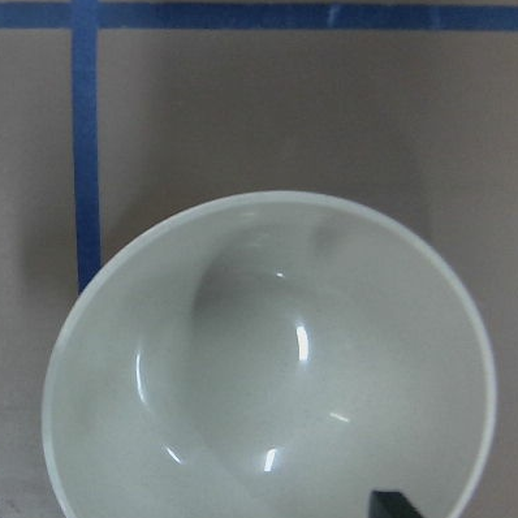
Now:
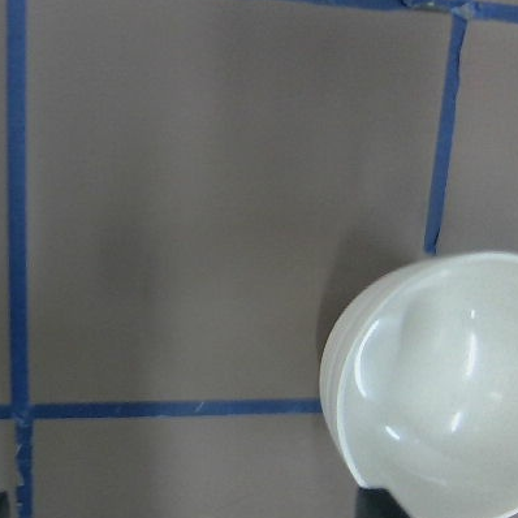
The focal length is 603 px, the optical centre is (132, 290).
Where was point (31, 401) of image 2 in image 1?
out of view
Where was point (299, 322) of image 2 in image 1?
out of view
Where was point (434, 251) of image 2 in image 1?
out of view
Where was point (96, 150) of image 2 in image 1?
out of view
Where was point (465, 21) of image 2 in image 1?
out of view
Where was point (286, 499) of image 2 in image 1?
out of view
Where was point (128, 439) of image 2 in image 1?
out of view
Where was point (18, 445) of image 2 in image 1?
out of view
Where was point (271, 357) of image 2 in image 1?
out of view
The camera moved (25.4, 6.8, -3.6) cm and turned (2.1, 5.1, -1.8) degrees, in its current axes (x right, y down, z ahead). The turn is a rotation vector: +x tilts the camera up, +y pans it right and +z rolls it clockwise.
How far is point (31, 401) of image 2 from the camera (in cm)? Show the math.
Match in image 1: out of view, so can't triangulate
Depth by eye ≈ 34.6 cm
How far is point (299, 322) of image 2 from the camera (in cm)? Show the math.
Match in image 1: out of view, so can't triangulate
Depth by eye ≈ 36.1 cm
